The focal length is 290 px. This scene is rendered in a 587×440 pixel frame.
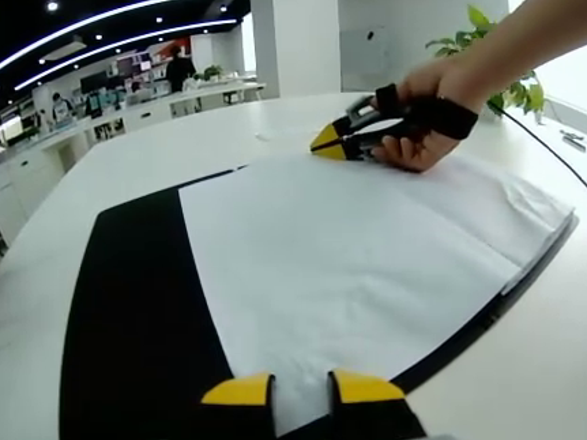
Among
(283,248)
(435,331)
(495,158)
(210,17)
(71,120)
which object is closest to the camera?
(435,331)

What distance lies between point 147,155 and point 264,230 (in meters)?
0.40

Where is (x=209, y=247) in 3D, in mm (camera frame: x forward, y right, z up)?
(214, -65, -20)

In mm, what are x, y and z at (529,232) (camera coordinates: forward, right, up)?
(178, 194, -5)

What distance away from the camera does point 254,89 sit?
237.7 cm

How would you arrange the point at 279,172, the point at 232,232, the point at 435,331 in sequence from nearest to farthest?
the point at 435,331 < the point at 232,232 < the point at 279,172

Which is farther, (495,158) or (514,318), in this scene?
(495,158)

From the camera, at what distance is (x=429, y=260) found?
171 mm

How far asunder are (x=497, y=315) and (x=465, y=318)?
0.094 ft

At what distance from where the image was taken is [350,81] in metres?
3.37

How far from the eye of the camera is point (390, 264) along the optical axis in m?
0.17

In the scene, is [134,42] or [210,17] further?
[210,17]

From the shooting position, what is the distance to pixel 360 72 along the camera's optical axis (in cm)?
317.7

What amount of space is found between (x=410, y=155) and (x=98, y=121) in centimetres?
258.7

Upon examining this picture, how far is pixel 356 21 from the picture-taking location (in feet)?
9.63

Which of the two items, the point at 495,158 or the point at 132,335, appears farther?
the point at 495,158

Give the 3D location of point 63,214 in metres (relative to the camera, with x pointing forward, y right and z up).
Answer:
(0.323, -0.339, 0.017)

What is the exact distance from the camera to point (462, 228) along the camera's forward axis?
0.639ft

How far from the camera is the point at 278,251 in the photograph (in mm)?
201

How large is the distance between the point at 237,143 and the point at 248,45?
6.61 metres

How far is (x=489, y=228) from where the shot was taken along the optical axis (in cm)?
18.9

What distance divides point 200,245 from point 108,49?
23.086 feet

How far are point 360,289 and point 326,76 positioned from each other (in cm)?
309.1
